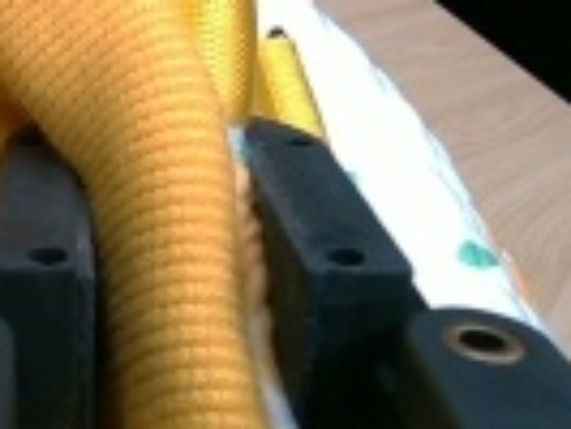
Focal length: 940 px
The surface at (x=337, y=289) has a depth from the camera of 0.074 meters.
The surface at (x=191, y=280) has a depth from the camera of 0.078 meters.
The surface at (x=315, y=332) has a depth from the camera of 0.075 meters.
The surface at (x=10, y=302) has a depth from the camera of 0.071 meters.
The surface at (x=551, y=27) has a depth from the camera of 1.199 meters.
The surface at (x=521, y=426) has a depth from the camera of 0.065 meters.
